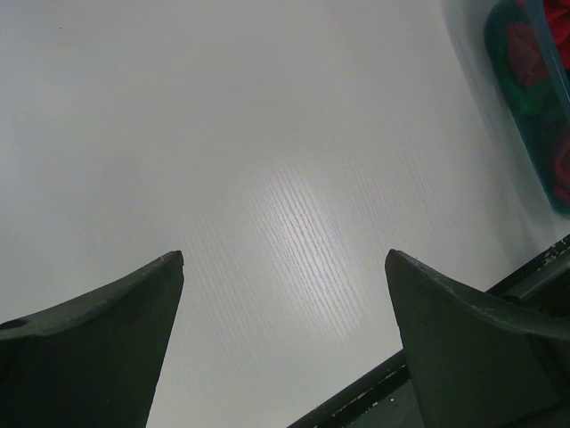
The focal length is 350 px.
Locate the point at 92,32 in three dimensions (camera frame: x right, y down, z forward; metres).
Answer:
(-0.167, -0.153, 0.284)

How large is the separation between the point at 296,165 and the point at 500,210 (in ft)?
0.912

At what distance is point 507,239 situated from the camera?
429mm

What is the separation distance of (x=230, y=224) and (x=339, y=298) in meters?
0.136

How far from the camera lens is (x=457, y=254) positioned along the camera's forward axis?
0.403 metres

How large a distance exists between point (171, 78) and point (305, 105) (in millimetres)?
129

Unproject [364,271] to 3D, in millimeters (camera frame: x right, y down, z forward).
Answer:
(80, 61, 361)

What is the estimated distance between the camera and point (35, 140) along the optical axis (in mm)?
269

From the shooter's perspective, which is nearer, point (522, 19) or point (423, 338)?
point (423, 338)

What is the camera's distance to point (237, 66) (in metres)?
0.323

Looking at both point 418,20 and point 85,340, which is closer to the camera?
point 85,340

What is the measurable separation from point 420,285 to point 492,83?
16.92 inches

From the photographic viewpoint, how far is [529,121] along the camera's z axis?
43.0 centimetres

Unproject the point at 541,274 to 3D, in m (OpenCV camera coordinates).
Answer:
(0.336, 0.081, 0.447)

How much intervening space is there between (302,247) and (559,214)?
1.252 ft

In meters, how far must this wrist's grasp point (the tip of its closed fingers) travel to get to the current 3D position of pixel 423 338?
0.065

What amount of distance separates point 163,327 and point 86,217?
0.202 metres

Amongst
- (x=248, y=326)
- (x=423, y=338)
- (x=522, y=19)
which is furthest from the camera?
(x=522, y=19)

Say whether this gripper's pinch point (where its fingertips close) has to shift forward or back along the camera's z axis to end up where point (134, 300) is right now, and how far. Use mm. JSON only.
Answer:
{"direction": "back", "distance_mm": 51}

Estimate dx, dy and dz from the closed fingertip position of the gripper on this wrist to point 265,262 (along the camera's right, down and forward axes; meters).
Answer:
(-0.020, 0.029, 0.178)

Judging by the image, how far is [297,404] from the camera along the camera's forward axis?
0.332m

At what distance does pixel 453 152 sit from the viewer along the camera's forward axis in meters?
0.405

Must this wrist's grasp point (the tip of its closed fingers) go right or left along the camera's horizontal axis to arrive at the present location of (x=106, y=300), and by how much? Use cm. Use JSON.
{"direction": "left", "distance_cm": 4.6}

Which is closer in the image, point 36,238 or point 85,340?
point 85,340

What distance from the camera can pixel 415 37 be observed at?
0.391 m

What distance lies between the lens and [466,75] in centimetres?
41.5

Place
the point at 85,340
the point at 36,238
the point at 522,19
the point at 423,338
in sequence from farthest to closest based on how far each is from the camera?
the point at 522,19 → the point at 36,238 → the point at 423,338 → the point at 85,340
